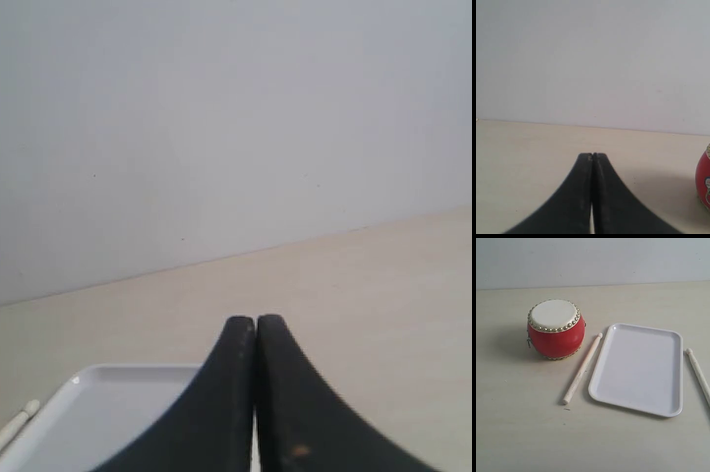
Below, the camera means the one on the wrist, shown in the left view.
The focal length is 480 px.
[request] Tell me how far the end effector's fingertips are from the tray at pixel 106,413. Tell me briefly.
[reply] It's 37.9 cm.
